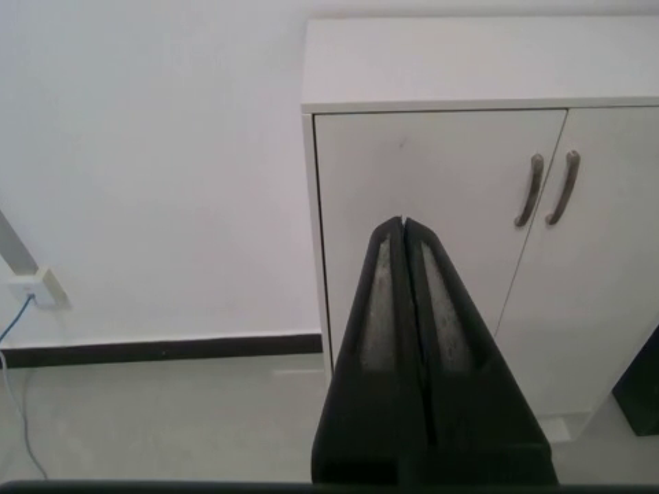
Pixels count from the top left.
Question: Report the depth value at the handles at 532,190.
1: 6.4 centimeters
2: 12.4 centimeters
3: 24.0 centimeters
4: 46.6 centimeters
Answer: 4

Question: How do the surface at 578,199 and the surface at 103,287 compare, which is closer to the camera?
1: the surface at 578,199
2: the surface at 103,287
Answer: 1

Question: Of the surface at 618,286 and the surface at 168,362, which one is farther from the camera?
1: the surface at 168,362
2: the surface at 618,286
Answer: 1

